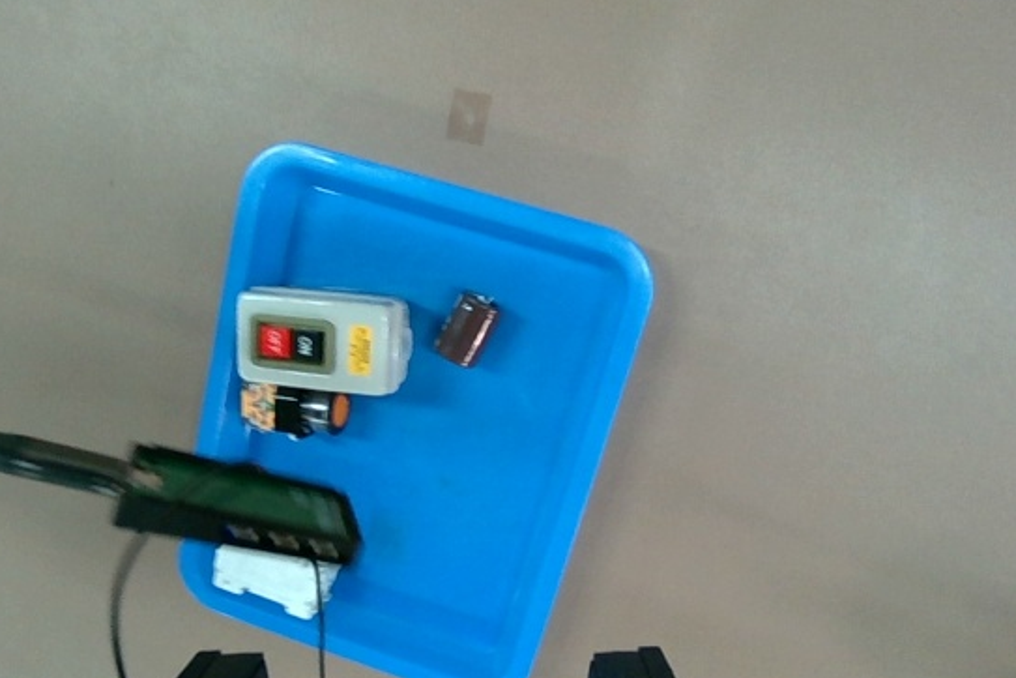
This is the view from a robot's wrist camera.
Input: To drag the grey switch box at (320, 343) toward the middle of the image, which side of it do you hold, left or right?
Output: right
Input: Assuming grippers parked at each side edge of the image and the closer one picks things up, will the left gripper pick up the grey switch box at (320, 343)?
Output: yes
